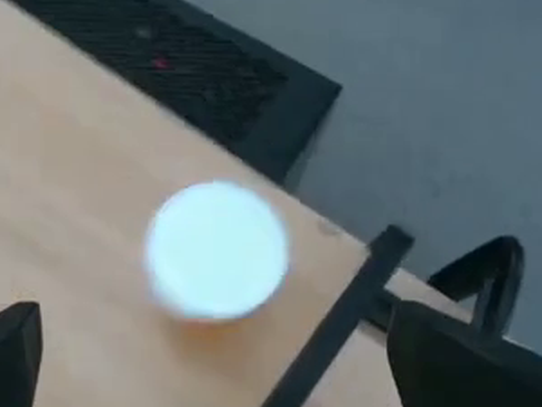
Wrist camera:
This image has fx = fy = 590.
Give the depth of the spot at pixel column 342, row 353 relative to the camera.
393 millimetres.
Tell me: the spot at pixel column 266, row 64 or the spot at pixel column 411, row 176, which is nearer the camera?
The spot at pixel column 266, row 64.
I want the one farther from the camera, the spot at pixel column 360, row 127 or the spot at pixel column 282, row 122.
The spot at pixel column 360, row 127.
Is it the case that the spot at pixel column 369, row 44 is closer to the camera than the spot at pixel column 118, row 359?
Nope.
